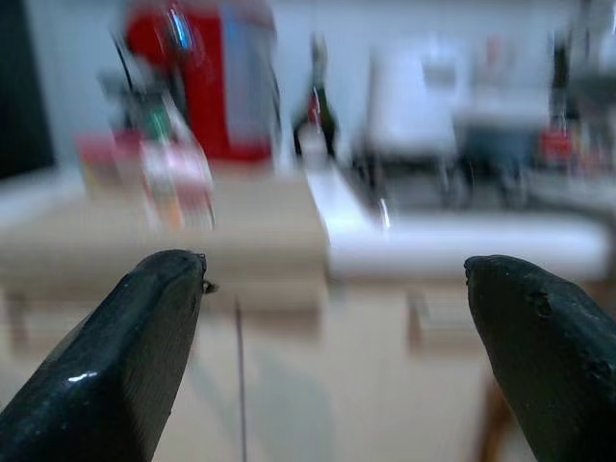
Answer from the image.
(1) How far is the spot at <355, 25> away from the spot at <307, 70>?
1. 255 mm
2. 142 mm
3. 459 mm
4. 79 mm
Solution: 2. 142 mm
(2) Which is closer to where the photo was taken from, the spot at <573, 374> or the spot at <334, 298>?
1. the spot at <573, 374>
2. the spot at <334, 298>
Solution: 1. the spot at <573, 374>
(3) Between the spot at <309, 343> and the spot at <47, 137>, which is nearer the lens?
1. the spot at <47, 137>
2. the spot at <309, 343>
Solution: 2. the spot at <309, 343>
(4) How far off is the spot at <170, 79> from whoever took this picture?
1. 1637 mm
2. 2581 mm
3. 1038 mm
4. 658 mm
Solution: 4. 658 mm
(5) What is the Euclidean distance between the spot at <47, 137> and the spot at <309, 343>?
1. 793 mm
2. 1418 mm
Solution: 1. 793 mm
